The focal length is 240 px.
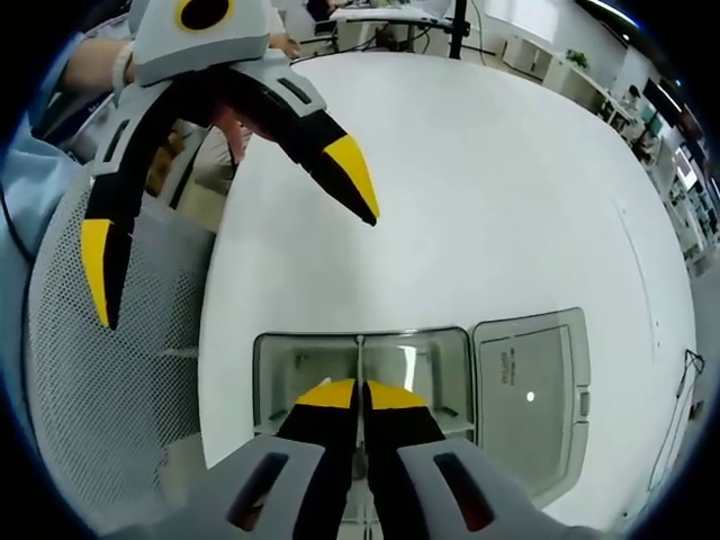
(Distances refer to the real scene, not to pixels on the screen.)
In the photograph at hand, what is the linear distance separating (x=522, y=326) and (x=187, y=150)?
2.055 metres

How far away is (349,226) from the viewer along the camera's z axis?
0.190 meters

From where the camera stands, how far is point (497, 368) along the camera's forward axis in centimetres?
11.9

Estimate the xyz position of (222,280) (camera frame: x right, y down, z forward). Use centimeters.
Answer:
(-11.8, 0.4, 17.8)

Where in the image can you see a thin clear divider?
[360,358]

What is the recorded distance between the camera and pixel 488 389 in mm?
115

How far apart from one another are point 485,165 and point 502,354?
0.200 m

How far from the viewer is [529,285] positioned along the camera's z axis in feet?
0.544

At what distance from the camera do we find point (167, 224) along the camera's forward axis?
152mm

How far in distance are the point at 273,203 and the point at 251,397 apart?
0.168 meters

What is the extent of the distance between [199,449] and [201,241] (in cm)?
19.5

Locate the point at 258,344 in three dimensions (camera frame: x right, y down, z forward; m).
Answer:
(-0.054, 0.036, 0.113)

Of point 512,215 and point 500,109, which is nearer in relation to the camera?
point 512,215

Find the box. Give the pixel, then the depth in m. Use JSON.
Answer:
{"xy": [293, 362], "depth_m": 0.152}

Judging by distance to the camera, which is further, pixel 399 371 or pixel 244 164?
pixel 244 164

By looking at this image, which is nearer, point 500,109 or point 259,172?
point 259,172

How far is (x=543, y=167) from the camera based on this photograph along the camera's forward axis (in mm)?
221

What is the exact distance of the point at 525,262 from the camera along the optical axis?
0.173 meters

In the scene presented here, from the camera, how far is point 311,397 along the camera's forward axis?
84 mm
